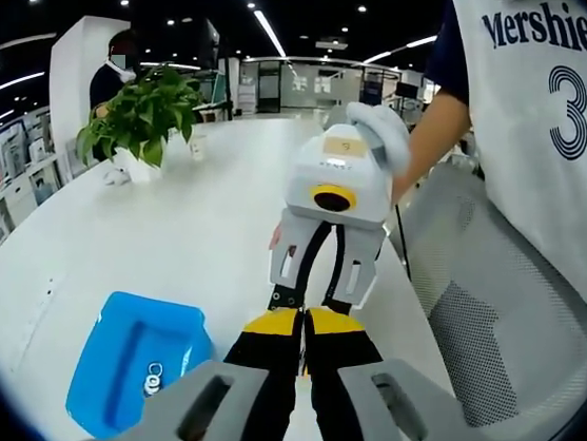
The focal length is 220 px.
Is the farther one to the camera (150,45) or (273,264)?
(150,45)

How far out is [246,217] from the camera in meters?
0.42

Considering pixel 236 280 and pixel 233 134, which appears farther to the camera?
pixel 233 134

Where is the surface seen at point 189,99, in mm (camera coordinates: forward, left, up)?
(501, 293, 329)

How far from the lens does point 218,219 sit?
1.334 ft

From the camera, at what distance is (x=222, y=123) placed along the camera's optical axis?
4.865ft

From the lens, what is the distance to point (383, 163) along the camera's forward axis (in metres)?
0.13

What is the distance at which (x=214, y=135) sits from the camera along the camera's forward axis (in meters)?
1.12

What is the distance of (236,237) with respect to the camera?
364 mm

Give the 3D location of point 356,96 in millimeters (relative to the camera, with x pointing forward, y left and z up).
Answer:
(5180, -1702, 3346)

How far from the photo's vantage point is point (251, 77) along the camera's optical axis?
200.76 inches

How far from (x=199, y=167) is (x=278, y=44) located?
5.60 meters

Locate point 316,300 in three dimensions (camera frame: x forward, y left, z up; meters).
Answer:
(0.261, -0.028, -0.098)

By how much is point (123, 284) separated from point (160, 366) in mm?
155

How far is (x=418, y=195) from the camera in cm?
33.1

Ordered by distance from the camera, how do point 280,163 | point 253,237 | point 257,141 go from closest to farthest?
point 253,237, point 280,163, point 257,141

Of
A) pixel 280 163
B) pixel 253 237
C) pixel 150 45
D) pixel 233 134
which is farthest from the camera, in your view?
pixel 150 45

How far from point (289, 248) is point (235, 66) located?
6.52m

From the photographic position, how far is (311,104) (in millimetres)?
5414

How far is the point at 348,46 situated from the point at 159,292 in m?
6.25

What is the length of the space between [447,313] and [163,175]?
770 millimetres

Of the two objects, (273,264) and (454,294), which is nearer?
(273,264)

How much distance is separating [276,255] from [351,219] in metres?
0.07
